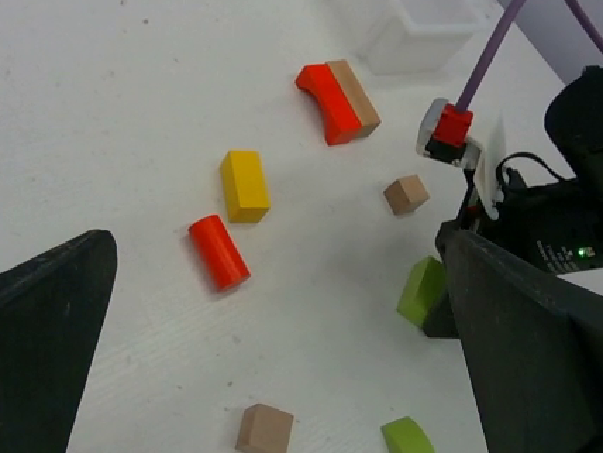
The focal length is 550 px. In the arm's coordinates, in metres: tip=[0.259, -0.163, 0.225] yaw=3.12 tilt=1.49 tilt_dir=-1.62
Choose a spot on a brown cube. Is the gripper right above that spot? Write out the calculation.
Brown cube: at (265, 431)
Going straight down, the gripper lands at: (131, 440)
Error right in the image ≈ 0.075 m
Error up in the image ≈ 0.008 m
Image right, in the arm's axes = (cos(yaw), sin(yaw)) = (cos(3.12), sin(3.12)) = (-1.000, 0.022)
Image up, in the arm's axes = (-sin(yaw), cos(yaw)) = (-0.022, -1.000)
Move = error right * image right + error up * image up = 0.075 * (-1.000, 0.022) + 0.008 * (-0.022, -1.000) = (-0.075, -0.006) m
New position = tip + move = (0.259, -0.163) + (-0.075, -0.006) = (0.184, -0.169) m
Length of the move = sqrt((-0.075)^2 + (-0.006)^2) = 0.075 m
Lined up (within 0.02 m)? 0.075 >= 0.02, so no
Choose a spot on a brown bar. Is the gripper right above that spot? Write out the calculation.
Brown bar: at (354, 96)
Going straight down, the gripper lands at: (131, 440)
Error right in the image ≈ 0.148 m
Error up in the image ≈ 0.309 m
Image right, in the arm's axes = (cos(yaw), sin(yaw)) = (cos(3.12), sin(3.12)) = (-1.000, 0.022)
Image up, in the arm's axes = (-sin(yaw), cos(yaw)) = (-0.022, -1.000)
Move = error right * image right + error up * image up = 0.148 * (-1.000, 0.022) + 0.309 * (-0.022, -1.000) = (-0.155, -0.306) m
New position = tip + move = (0.259, -0.163) + (-0.155, -0.306) = (0.104, -0.469) m
Length of the move = sqrt((-0.155)^2 + (-0.306)^2) = 0.343 m
Lined up (within 0.02 m)? 0.343 >= 0.02, so no
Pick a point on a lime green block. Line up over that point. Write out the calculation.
Lime green block: at (420, 291)
Going straight down, the gripper lands at: (131, 440)
Error right in the image ≈ 0.201 m
Error up in the image ≈ 0.122 m
Image right, in the arm's axes = (cos(yaw), sin(yaw)) = (cos(3.12), sin(3.12)) = (-1.000, 0.022)
Image up, in the arm's axes = (-sin(yaw), cos(yaw)) = (-0.022, -1.000)
Move = error right * image right + error up * image up = 0.201 * (-1.000, 0.022) + 0.122 * (-0.022, -1.000) = (-0.204, -0.118) m
New position = tip + move = (0.259, -0.163) + (-0.204, -0.118) = (0.055, -0.281) m
Length of the move = sqrt((-0.204)^2 + (-0.118)^2) = 0.236 m
Lined up already (within 0.02 m)? 0.236 >= 0.02, so no
